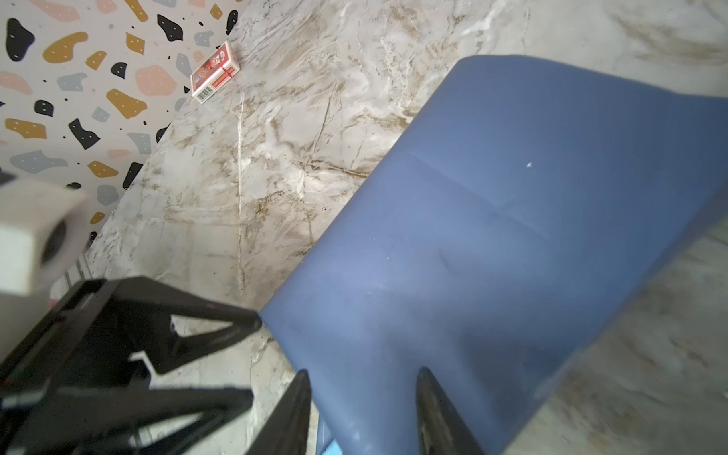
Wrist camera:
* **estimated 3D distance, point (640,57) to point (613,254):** 18.5 centimeters
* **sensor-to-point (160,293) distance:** 16.2 centimeters
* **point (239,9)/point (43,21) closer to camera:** point (43,21)
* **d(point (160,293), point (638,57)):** 35.9 centimeters
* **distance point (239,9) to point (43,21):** 30.1 centimeters
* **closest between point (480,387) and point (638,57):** point (480,387)
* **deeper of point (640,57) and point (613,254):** point (640,57)
